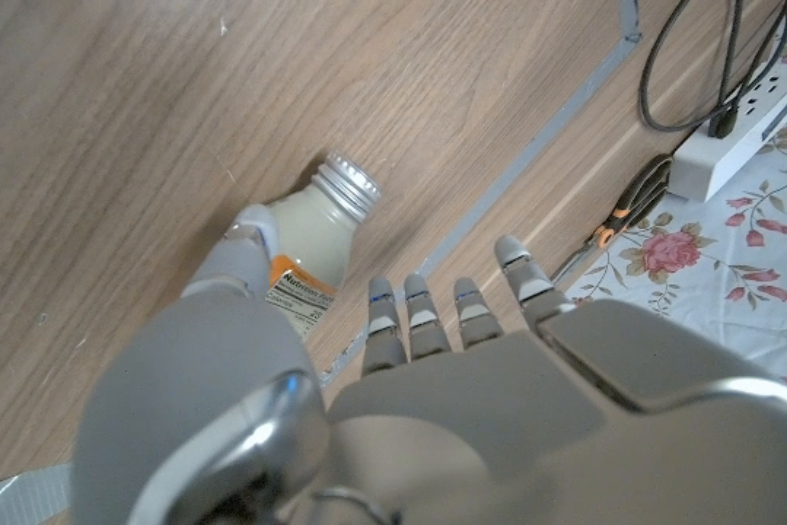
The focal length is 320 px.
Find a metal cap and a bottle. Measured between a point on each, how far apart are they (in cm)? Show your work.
Metal cap: pixel (341, 180), depth ≈ 17.3 cm
Bottle: pixel (322, 212), depth ≈ 17.6 cm
Gap across the image ≈ 1.8 cm
Depth gap = 17.6 - 17.3 = 0.3 cm
Distance = √(gap across the image² + depth gap²) = √(1.8² + 0.3²) = 1.8 cm
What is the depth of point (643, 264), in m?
0.437
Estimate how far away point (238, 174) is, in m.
0.188
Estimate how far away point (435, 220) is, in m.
0.282
